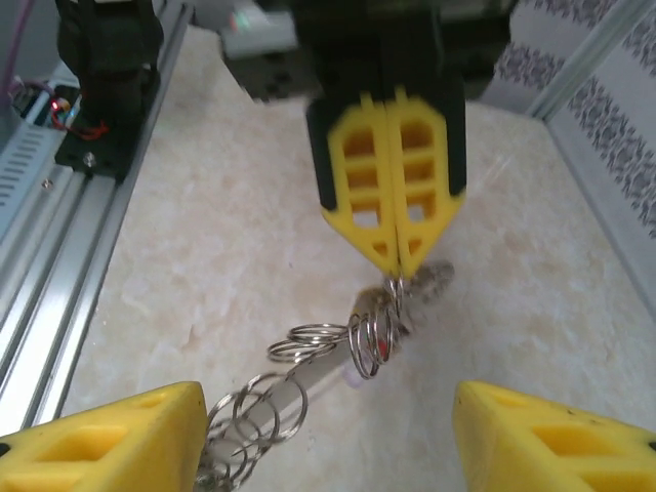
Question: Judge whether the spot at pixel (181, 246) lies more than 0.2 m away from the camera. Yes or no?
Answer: yes

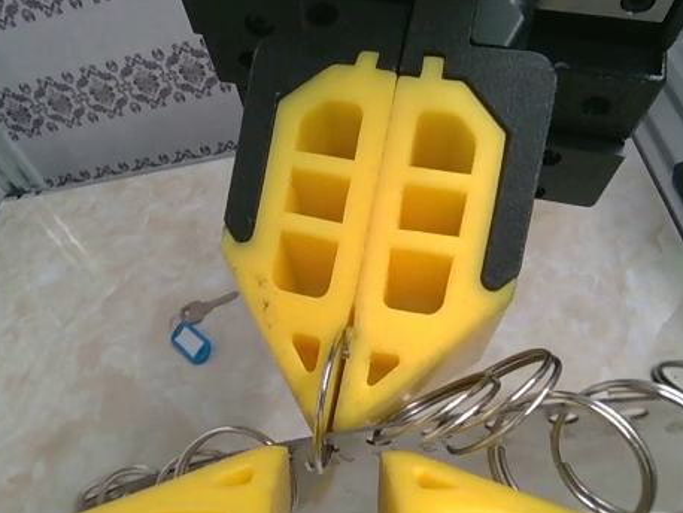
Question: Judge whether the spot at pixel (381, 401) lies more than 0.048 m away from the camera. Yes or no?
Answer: yes

